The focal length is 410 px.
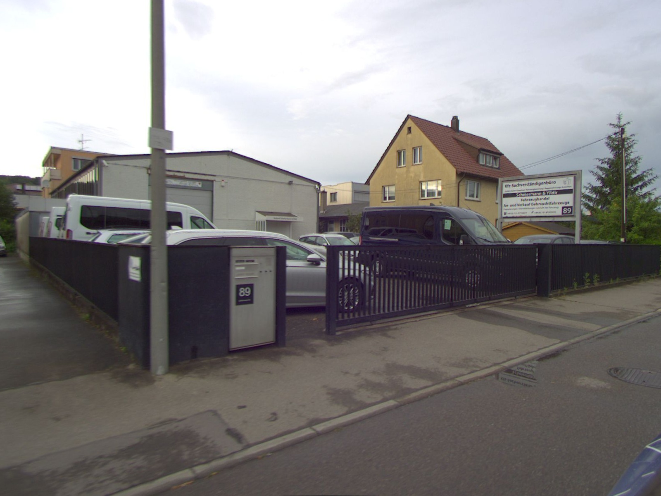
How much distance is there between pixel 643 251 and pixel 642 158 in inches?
534

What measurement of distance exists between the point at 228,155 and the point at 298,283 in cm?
2157

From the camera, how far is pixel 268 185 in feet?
95.0

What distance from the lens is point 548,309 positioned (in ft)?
29.3

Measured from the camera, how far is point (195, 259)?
4700 millimetres

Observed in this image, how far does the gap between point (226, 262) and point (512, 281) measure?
7497mm

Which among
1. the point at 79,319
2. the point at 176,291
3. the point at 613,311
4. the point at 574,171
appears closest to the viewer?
the point at 176,291

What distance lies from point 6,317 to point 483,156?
1330 inches

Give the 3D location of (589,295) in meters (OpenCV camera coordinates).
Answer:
(6.91, 1.21, 10.95)

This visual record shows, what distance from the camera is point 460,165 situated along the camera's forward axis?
30.1m

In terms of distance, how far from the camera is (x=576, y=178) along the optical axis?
1341 cm

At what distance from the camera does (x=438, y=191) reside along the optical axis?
104ft

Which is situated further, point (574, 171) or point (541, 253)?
point (574, 171)

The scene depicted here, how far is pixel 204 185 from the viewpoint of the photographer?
26.1 metres

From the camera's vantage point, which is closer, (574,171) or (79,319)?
(79,319)

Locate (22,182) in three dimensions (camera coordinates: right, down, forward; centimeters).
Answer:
(-6003, -1232, 7963)

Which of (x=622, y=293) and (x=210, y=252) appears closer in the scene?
(x=210, y=252)

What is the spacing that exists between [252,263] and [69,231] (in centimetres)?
973

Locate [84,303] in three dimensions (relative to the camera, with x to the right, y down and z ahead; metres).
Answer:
(-4.40, 0.95, 7.33)

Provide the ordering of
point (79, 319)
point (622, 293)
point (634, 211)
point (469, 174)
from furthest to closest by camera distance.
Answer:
point (469, 174) → point (634, 211) → point (622, 293) → point (79, 319)

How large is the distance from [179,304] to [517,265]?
8256mm

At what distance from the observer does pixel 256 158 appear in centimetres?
2844

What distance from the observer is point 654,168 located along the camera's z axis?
2596cm
